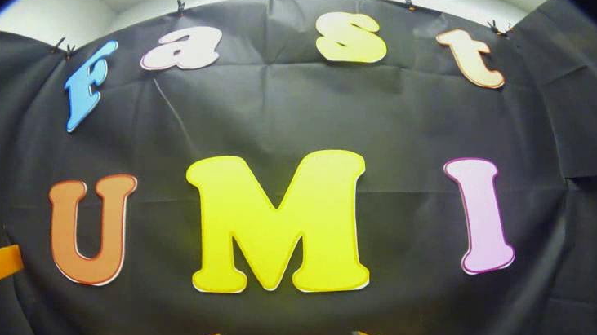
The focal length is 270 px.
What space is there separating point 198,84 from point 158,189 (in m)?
0.309

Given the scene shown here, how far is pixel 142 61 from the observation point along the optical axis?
2.008 feet

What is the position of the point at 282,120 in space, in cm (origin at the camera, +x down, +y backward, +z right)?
(-11.7, -55.7, -3.4)

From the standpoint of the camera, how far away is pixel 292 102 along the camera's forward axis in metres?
0.580

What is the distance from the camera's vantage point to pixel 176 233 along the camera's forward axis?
1.502 ft

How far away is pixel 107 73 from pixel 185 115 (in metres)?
0.369

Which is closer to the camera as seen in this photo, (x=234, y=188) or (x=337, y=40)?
(x=234, y=188)

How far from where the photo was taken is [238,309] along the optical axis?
0.412 m

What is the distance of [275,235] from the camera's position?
0.452 metres

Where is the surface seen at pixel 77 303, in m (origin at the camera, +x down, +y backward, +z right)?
(0.343, -0.391, -0.564)

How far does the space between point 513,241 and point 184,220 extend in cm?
76.0

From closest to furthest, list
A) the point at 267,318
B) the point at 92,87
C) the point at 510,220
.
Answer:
1. the point at 267,318
2. the point at 510,220
3. the point at 92,87

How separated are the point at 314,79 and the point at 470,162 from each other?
433mm

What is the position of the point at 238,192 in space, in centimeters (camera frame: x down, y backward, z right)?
(5.2, -48.3, -11.2)

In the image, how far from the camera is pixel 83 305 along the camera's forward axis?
0.393 m

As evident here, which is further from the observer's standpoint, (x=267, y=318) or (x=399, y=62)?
(x=399, y=62)

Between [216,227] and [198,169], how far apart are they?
0.462 ft

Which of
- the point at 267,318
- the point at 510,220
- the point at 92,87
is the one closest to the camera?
the point at 267,318

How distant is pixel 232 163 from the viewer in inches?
19.99

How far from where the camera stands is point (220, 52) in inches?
25.41

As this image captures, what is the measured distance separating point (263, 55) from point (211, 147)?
1.099 ft

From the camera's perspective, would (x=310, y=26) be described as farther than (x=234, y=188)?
Yes

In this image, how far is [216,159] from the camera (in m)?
0.512
